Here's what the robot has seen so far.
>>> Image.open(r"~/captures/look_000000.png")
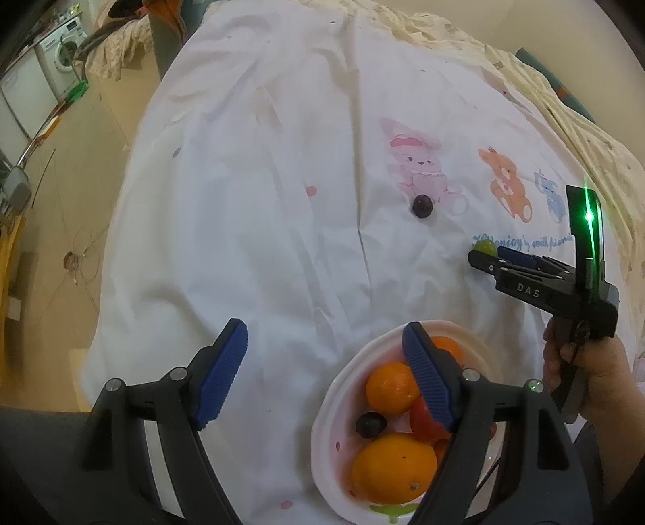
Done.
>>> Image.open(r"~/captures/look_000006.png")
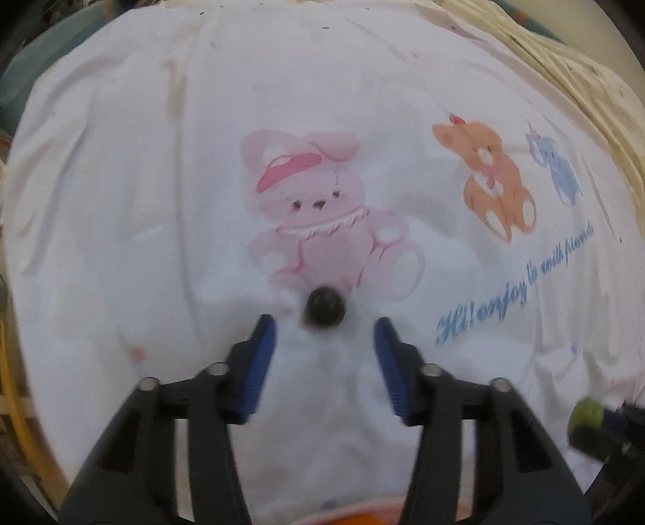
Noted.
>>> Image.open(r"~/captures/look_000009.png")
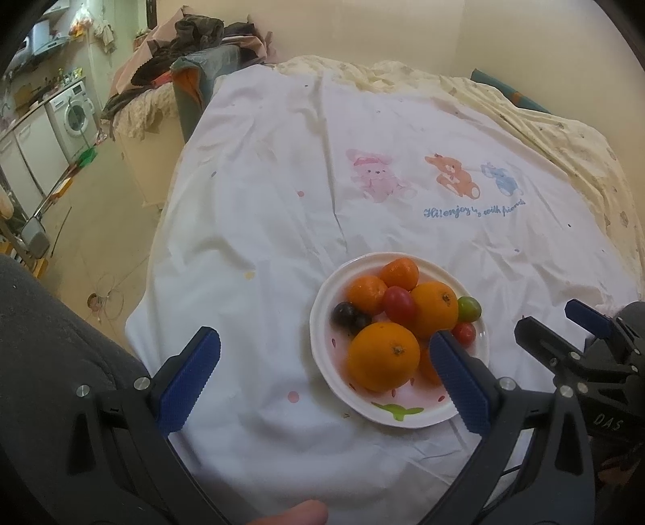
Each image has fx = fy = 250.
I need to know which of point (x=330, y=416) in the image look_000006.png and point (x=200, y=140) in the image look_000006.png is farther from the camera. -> Point (x=200, y=140) in the image look_000006.png
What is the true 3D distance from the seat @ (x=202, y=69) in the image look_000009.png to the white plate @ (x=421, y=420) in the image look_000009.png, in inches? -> 25.4 inches
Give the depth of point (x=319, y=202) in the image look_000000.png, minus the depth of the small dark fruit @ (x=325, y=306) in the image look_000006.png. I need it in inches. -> 3.4 inches
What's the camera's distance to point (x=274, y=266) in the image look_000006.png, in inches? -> 6.1 inches
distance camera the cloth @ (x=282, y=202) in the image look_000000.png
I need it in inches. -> 8.5 inches
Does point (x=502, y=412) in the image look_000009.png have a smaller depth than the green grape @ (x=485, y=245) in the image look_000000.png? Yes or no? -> Yes
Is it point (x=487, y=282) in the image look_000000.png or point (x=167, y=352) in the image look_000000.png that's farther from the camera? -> Point (x=487, y=282) in the image look_000000.png
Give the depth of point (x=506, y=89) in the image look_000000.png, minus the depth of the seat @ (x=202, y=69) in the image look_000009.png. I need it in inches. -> 5.5 inches
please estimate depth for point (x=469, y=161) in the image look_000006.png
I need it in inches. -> 7.4 inches
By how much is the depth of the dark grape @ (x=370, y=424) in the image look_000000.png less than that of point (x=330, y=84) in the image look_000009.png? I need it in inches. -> 19.6 inches
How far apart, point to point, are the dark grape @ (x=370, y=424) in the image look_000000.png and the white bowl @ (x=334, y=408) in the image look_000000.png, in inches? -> 1.2 inches
